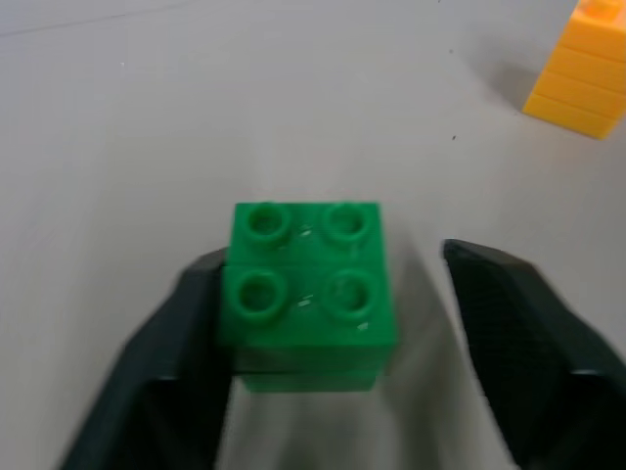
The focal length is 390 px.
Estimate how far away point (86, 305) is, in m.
0.107
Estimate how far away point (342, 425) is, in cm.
9.2
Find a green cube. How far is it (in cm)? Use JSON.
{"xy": [308, 294], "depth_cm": 7.4}
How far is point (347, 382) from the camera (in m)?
0.088
